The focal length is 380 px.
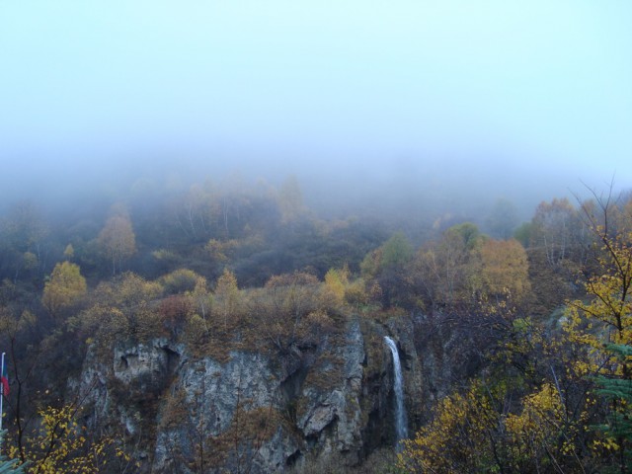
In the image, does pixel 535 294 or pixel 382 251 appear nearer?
pixel 535 294

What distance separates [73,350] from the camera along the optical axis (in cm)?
3756

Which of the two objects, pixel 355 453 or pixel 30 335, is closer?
pixel 355 453

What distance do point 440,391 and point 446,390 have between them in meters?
0.89

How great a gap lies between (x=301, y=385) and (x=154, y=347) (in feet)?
44.6

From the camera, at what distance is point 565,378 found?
11617 millimetres

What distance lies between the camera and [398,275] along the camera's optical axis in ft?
136

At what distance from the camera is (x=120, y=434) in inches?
1182

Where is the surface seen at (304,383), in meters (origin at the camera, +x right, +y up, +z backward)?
(-0.94, -12.11, -31.34)

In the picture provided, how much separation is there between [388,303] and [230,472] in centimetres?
2242

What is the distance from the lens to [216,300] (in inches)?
1451

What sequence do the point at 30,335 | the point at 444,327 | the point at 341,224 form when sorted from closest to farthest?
the point at 444,327, the point at 30,335, the point at 341,224

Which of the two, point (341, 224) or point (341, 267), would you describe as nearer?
point (341, 267)

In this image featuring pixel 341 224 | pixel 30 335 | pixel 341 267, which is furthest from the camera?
pixel 341 224

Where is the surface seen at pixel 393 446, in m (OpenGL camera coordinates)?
(6.14, -16.61, -30.03)

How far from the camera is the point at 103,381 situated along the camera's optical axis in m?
32.6

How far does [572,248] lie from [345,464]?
35.3 m

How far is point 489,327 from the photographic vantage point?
23.6 m

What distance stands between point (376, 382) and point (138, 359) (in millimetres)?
20768

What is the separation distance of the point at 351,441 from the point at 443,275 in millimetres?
19708

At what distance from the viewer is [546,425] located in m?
12.5

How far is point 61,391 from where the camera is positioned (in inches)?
1404

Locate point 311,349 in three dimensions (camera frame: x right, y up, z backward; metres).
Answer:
(-0.40, -9.98, -33.78)
